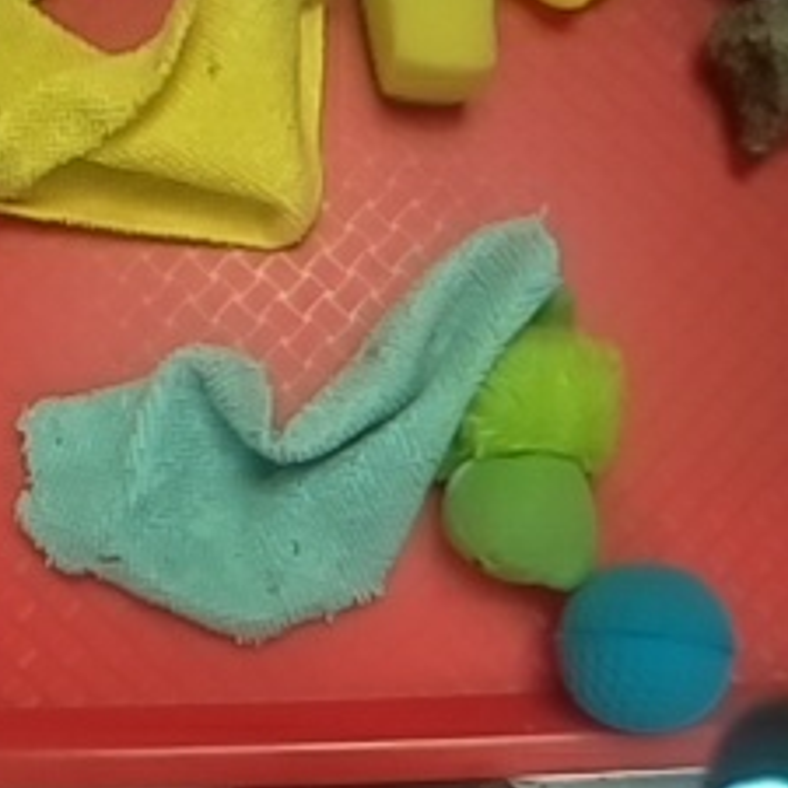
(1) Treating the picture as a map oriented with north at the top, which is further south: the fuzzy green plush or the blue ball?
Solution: The blue ball.
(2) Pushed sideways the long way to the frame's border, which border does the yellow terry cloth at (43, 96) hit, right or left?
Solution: Right.
